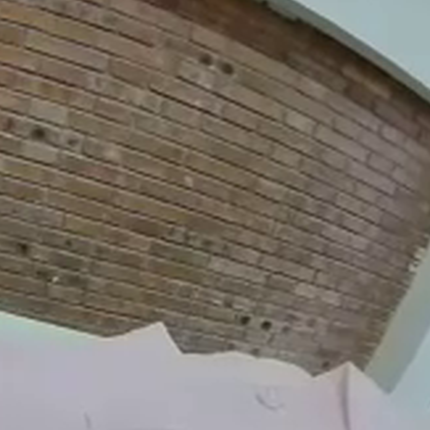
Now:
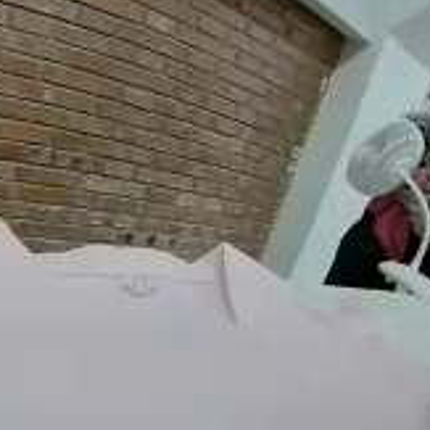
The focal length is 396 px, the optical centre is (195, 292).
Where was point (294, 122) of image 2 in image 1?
[419, 223]
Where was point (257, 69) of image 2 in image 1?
[386, 170]
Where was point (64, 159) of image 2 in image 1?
[196, 240]
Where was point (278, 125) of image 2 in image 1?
[403, 225]
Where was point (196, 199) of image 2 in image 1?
[315, 290]
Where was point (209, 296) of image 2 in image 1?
[331, 416]
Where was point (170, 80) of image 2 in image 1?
[302, 176]
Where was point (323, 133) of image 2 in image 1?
out of view
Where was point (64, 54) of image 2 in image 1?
[208, 144]
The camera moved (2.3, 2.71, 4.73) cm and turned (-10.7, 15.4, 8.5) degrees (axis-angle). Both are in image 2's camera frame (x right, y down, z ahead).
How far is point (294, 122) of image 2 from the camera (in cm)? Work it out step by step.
In image 1: (419, 223)
Lens distortion: too large to triangulate
Estimated depth ≈ 153.3 cm
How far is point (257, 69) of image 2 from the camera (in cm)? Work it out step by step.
In image 1: (386, 170)
Lens distortion: too large to triangulate
Estimated depth ≈ 132.4 cm
